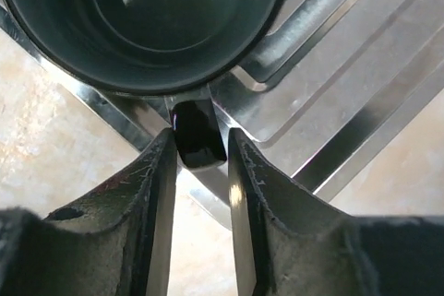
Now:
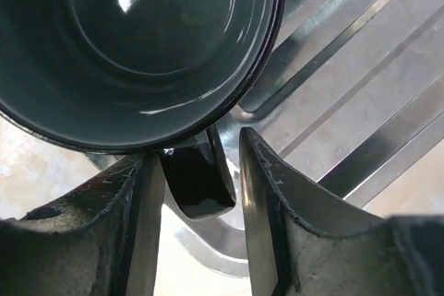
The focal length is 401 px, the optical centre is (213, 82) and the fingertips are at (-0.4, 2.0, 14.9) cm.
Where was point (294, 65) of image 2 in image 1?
[299, 37]
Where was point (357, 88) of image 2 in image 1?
[356, 55]
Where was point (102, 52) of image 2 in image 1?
[119, 33]
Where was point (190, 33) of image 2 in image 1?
[199, 14]
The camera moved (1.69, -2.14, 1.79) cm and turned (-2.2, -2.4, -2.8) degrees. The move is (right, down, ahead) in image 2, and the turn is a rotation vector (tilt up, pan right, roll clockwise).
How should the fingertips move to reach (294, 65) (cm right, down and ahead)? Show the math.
In image 1: (299, 37)
Lens distortion: small
Corrected for the turn = (299, 37) rotated by (2.2, 2.4, 2.8) degrees = (320, 26)
Shift in y = 26 − 65 = -39 px
Pixels from centre = 26 − 82 = -56 px
Depth = (focal length × move down − pixels from centre × move ahead) / shift = (401 × (-2.14) − (-56) × 1.79) / (-39) = (-858.14 − (-100.24)) / (-39) = -757.9 / (-39) = 19.4 cm
Right of the camera = (x − centre x) × depth / focal length = (294 − 213) × 19.4 / 401 = 3.9 cm
Down from the camera = (y − centre y) × depth / focal length = (65 − 82) × 19.4 / 401 = -0.8 cm
Offset = (right, down, depth) − fingertips = (3.9, -0.8, 19.4) − (-0.4, 2.0, 14.9) = (4.3, -2.8, 4.5) cm
Is that point where the fingertips would close? no
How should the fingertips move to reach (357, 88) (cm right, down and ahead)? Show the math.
In image 1: (356, 55)
Lens distortion: small
Corrected for the turn = (356, 55) rotated by (2.2, 2.4, 2.8) degrees = (377, 47)
Shift in y = 47 − 88 = -41 px
Pixels from centre = 47 − 82 = -35 px
Depth = (focal length × move down − pixels from centre × move ahead) / shift = (401 × (-2.14) − (-35) × 1.79) / (-41) = (-858.14 − (-62.65)) / (-41) = -795.49 / (-41) = 19.4 cm
Right of the camera = (x − centre x) × depth / focal length = (357 − 213) × 19.4 / 401 = 7.0 cm
Down from the camera = (y − centre y) × depth / focal length = (88 − 82) × 19.4 / 401 = 0.3 cm
Offset = (right, down, depth) − fingertips = (7.0, 0.3, 19.4) − (-0.4, 2.0, 14.9) = (7.4, -1.7, 4.5) cm
Is that point where the fingertips would close? no
